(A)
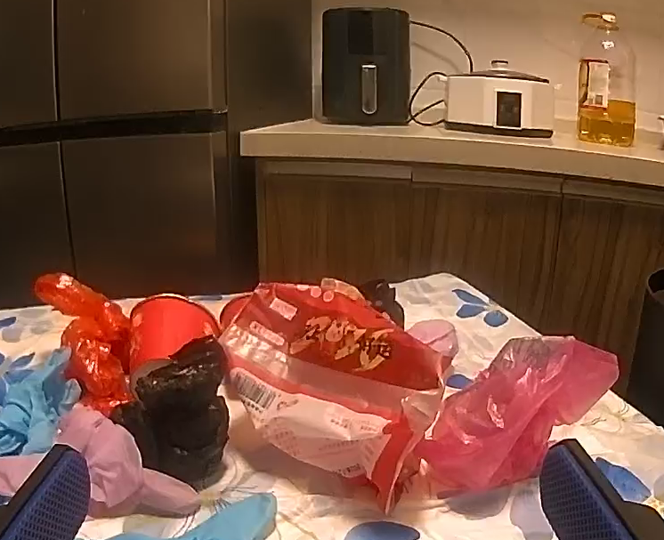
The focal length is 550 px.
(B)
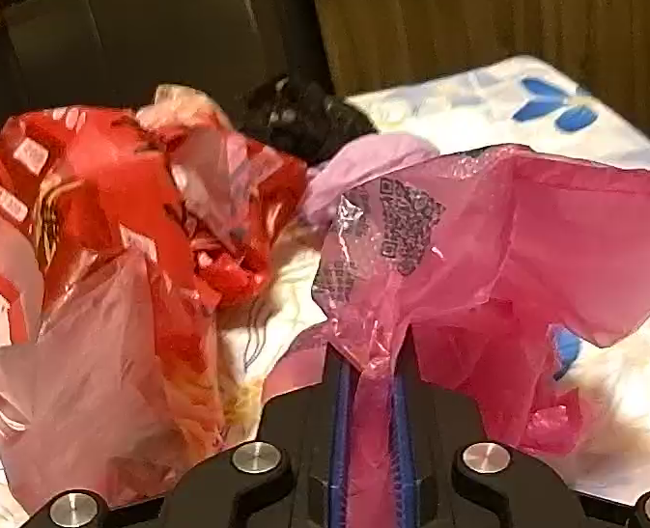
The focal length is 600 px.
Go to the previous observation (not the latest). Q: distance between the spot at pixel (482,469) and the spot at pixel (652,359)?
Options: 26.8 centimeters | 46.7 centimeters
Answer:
26.8 centimeters
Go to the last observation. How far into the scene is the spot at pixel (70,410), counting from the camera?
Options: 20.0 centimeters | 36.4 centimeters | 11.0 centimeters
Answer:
11.0 centimeters
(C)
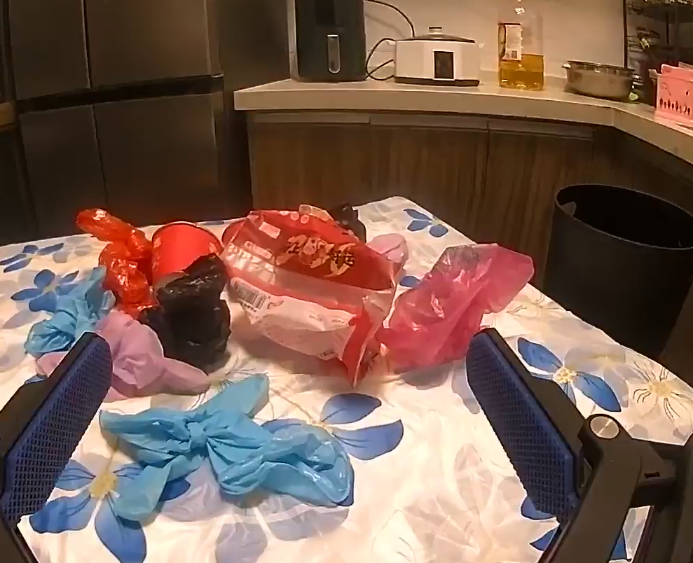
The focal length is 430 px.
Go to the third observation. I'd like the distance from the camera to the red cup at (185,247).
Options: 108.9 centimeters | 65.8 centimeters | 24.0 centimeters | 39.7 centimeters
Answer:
39.7 centimeters
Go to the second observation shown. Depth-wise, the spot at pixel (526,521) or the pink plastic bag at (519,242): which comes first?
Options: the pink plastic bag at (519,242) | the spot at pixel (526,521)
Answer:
the spot at pixel (526,521)
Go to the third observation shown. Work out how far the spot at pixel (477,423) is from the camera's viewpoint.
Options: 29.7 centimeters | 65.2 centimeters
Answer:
29.7 centimeters
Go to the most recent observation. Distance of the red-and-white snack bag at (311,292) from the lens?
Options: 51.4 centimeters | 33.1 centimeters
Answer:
33.1 centimeters
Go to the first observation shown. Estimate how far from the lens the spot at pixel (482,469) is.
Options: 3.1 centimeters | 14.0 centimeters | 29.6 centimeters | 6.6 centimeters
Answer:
29.6 centimeters
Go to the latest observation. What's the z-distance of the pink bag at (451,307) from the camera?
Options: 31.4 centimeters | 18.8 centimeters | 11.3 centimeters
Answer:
31.4 centimeters
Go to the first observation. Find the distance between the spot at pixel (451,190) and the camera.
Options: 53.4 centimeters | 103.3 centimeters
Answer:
103.3 centimeters
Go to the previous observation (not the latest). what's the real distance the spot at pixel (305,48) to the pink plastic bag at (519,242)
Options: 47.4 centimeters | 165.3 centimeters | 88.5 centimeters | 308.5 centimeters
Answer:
88.5 centimeters
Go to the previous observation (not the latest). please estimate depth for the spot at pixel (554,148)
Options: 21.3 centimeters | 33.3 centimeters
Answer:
33.3 centimeters
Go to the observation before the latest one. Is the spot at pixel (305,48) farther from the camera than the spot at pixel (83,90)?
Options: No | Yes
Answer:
No
